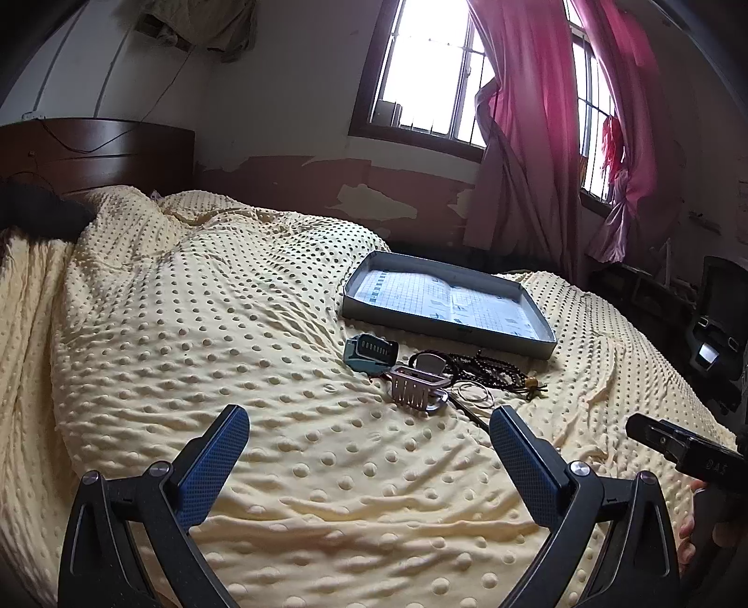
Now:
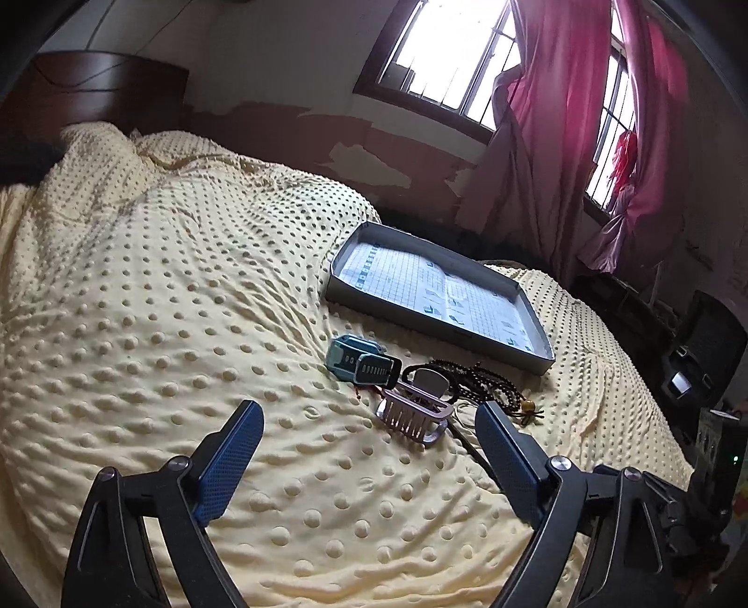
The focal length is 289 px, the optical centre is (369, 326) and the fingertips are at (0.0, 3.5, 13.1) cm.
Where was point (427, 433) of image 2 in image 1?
[429, 403]
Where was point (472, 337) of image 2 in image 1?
[474, 331]
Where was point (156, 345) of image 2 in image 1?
[207, 346]
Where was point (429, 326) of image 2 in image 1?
[435, 328]
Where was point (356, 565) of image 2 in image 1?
[363, 496]
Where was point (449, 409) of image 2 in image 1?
[447, 381]
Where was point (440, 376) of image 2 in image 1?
[439, 358]
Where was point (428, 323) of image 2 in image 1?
[434, 326]
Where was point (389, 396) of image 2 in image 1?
[393, 374]
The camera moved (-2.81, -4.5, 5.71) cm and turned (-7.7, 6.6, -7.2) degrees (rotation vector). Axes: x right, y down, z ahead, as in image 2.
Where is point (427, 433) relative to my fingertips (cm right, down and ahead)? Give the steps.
Match in image 1: (429, 403)
Lens distortion: small
With the camera's turn undone = (429, 403) rotated by (7.7, -6.6, 7.2) degrees = (387, 366)
Parallax in y = 366 − 433 = -67 px
Pixels from centre = 366 − 326 = 40 px
Depth = (focal length × move down − pixels from centre × move ahead) / parallax = (289 × (-4.5) − 40 × 5.71) / (-67) = (-1300.5 − 228.4) / (-67) = -1528.9 / (-67) = 22.8 cm
Right of the camera ≈ 4.9 cm
Down from the camera ≈ 9.0 cm
Offset = (right, down, depth) − fingertips = (4.9, 9.0, 22.8) − (0.0, 3.5, 13.1) = (4.9, 5.5, 9.7) cm
Between the fingers? no
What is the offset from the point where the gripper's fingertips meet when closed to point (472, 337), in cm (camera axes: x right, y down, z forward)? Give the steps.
Match in image 1: (474, 331)
Lens distortion: small
With the camera's turn undone = (474, 331) rotated by (7.7, -6.6, 7.2) degrees = (439, 303)
Parallax in y = 303 − 337 = -34 px
Pixels from centre = 303 − 326 = -23 px
Depth = (focal length × move down − pixels from centre × move ahead) / parallax = (289 × (-4.5) − (-23) × 5.71) / (-34) = (-1300.5 − (-131.33)) / (-34) = -1169.17 / (-34) = 34.4 cm
Right of the camera ≈ 12.9 cm
Down from the camera ≈ 1.5 cm
Offset = (right, down, depth) − fingertips = (12.9, 1.5, 34.4) − (0.0, 3.5, 13.1) = (12.9, -2.0, 21.3) cm
Between the fingers? no
